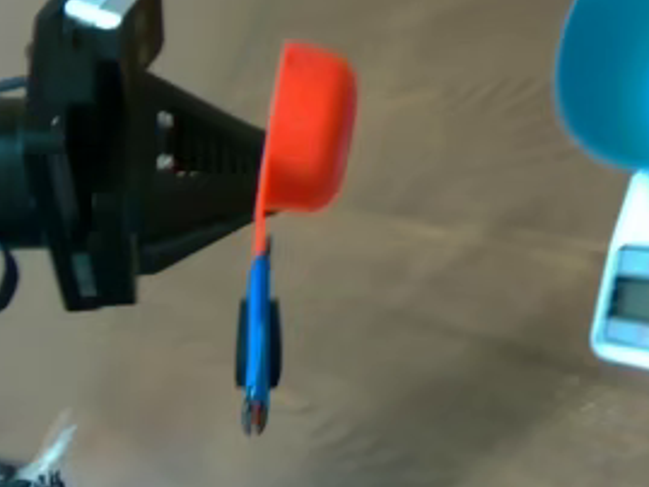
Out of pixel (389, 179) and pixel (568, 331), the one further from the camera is pixel (389, 179).
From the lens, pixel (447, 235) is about 572mm away.
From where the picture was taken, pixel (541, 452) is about 428mm away.
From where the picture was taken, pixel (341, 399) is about 597mm away.
